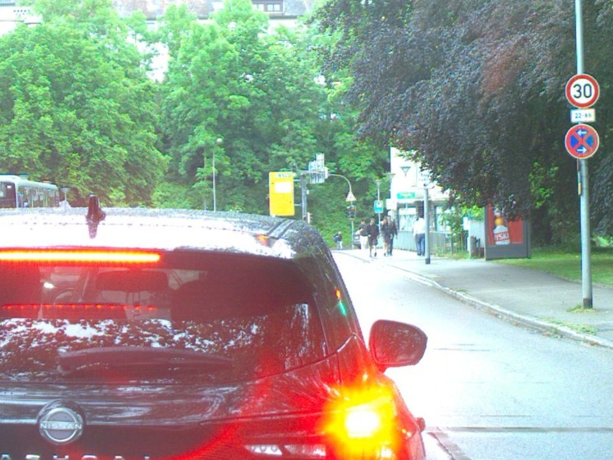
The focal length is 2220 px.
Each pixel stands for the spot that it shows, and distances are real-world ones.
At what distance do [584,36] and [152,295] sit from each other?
4166cm

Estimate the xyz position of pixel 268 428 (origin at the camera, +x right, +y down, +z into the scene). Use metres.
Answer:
(-0.09, 0.46, 5.20)

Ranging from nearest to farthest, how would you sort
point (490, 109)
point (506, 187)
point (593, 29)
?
point (593, 29) < point (490, 109) < point (506, 187)

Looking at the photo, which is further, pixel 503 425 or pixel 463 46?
pixel 463 46

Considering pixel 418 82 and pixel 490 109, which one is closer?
pixel 490 109

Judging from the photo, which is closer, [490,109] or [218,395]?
[218,395]

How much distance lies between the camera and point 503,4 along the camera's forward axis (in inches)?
2295

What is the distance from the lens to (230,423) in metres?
5.15

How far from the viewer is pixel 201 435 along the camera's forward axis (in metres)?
5.12

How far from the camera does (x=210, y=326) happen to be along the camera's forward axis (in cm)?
540

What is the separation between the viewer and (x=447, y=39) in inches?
2300

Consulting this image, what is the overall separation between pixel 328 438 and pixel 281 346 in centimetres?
24

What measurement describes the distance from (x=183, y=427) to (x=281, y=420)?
0.75ft

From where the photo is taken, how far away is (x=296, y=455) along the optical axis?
5.20 metres

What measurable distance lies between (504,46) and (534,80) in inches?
184

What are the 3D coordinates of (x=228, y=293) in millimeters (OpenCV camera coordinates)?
(-188, 150, 5305)

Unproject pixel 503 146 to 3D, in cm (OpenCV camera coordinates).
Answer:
(561, -237, 6367)

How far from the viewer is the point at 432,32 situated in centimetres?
5820

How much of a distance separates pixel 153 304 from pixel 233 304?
0.64ft

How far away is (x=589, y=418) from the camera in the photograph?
18897mm

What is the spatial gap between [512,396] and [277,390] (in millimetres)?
16137

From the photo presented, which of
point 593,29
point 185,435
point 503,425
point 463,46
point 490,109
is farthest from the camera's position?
point 463,46

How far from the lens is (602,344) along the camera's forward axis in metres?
30.8
